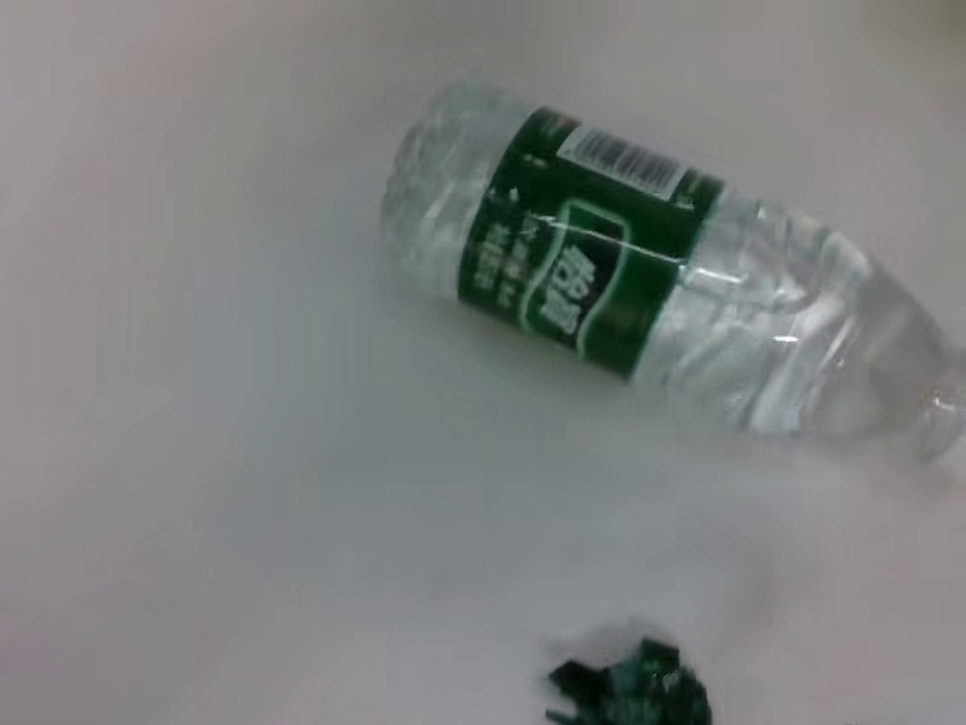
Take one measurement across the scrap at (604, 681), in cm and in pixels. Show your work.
Physical size ≈ 4.0 cm
Edges: (550, 681), (699, 681)
Apparent size = 699 - 550 = 149 px
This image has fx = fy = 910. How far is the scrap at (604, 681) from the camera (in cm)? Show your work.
Distance from the camera = focal length × physical size / apparent size = 910 × 4.0 / 149 = 24.4 cm
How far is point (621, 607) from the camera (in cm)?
25.4
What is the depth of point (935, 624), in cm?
25.0
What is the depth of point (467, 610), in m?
0.255
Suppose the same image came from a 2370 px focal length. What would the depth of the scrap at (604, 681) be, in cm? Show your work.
Distance from the camera = focal length × physical size / apparent size = 2370 × 4.0 / 149 = 63.6 cm
